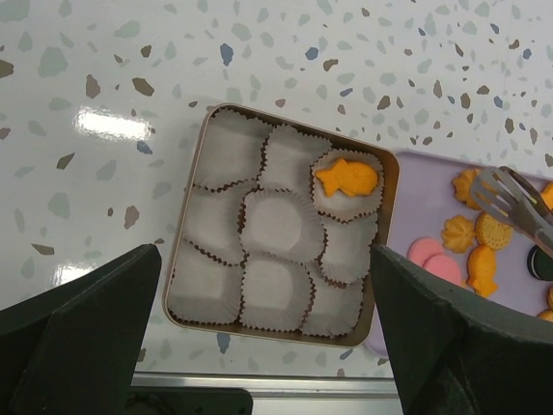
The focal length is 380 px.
[request] If you listed the objects in the order a Hebrew reader scans a line, which comes last, the pink cookie seen at x=439, y=264 or the orange fish cookie seen at x=353, y=178?
[reply] The orange fish cookie
[request] In a horizontally flipped, selfie-style version of this photo, is the pink cookie seen at x=439, y=264 on the right or left?
[reply] Left
[request] Suppose a grasp at the current spot misses the orange fish cookie seen at x=353, y=178. Seen from the camera, which side of the empty grasp is the orange fish cookie seen at x=353, y=178 on, left or right?
[reply] Right
